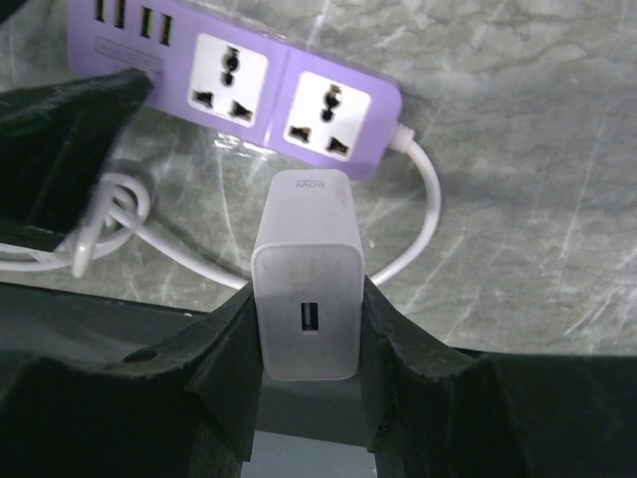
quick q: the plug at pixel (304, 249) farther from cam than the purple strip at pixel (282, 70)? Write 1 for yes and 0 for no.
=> 0
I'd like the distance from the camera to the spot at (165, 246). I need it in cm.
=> 25.9
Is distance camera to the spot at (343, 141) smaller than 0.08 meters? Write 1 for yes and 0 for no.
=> 0
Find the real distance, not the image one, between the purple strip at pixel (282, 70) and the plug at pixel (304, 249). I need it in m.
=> 0.107
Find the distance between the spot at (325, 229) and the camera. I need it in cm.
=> 10.9
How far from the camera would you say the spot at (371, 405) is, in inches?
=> 3.6
